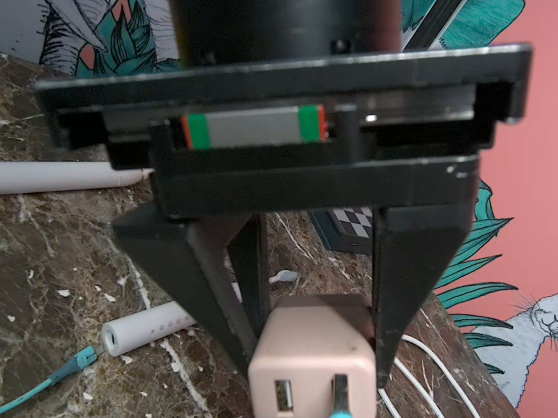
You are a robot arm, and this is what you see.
Report the depth value at the pink adapter at column 307, row 395.
A) 24.4 centimeters B) 16.0 centimeters C) 10.4 centimeters
Answer:
C) 10.4 centimeters
How much is the distance from the pink adapter at column 307, row 395 to the toothbrush at column 146, row 332?
A) 21.4 centimeters B) 12.1 centimeters
Answer:
A) 21.4 centimeters
How far does the surface at column 378, row 69 lie from the point of view of this shot?
A) 17.8 centimeters B) 11.0 centimeters C) 6.7 centimeters
Answer:
C) 6.7 centimeters
Of the surface at column 540, row 129 and the surface at column 13, row 263, is the latter farther from the camera?
A) Yes B) No
Answer:
B) No
the depth at the toothbrush at column 146, row 332?
A) 28.5 centimeters B) 123.6 centimeters C) 59.3 centimeters
Answer:
A) 28.5 centimeters
please estimate depth for the surface at column 287, row 29
A) 20.9 centimeters B) 12.4 centimeters C) 7.3 centimeters
Answer:
C) 7.3 centimeters
The surface at column 263, row 85 closer than 10 centimeters to the lens?
A) No B) Yes
Answer:
B) Yes
